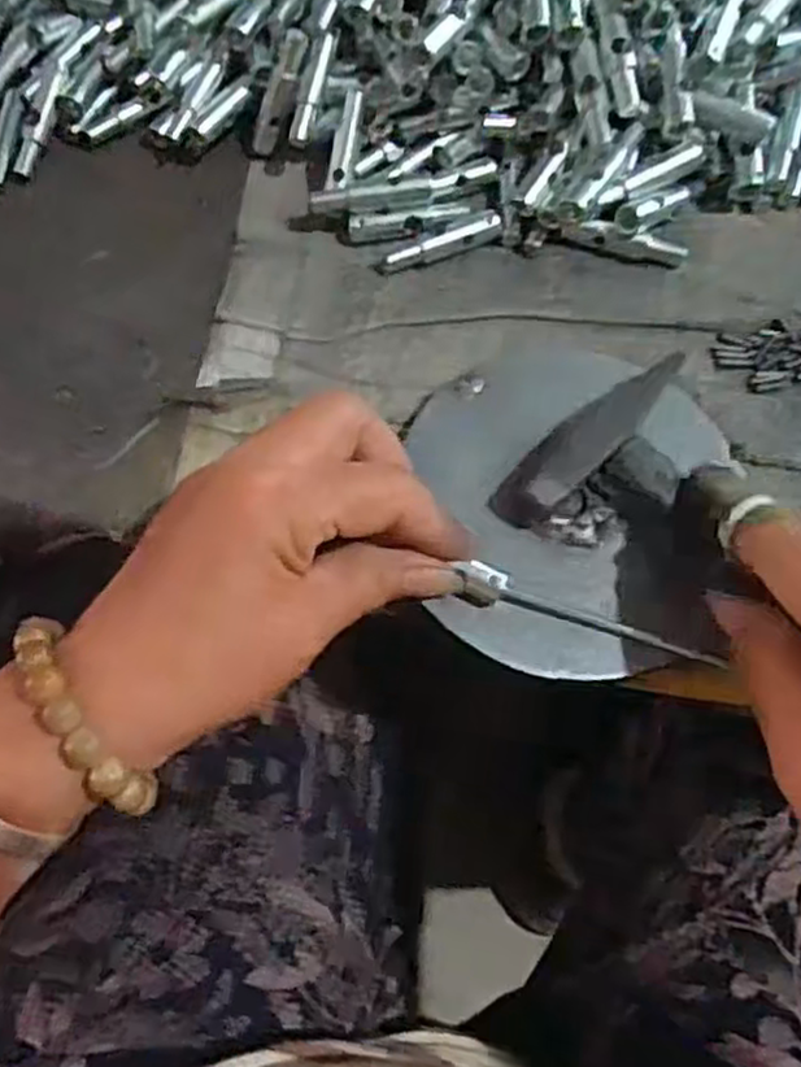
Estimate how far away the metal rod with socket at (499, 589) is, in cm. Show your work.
Edges: (458, 561), (726, 669)
Real span ~ 9.7 cm
Span in pixels = sqrt((726 - 458)**2 + (669 - 561)**2) = 289 px
Focal length ~ 920 px
Depth = focal length * real span / span in pixels = 920 * 9.7 / 289 = 30.9 cm
